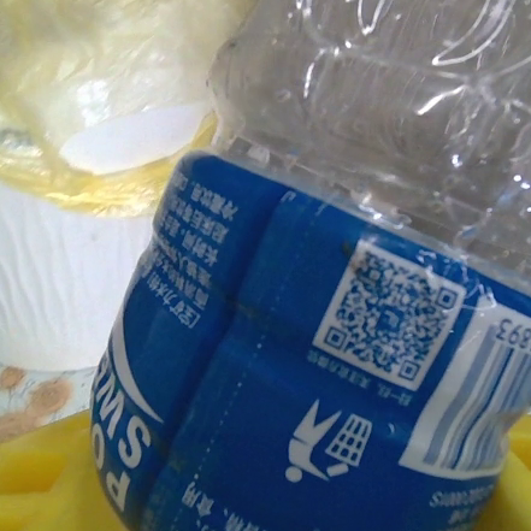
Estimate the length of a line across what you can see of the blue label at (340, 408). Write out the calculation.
Physical span ≈ 5.5 cm
Endpoints: (117, 323), (499, 469)
Span in pixels = √((499 - 117)² + (469 - 323)²) = 409 px
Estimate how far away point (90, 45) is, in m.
0.208
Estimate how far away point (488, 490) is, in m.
0.063
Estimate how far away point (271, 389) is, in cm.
5.3
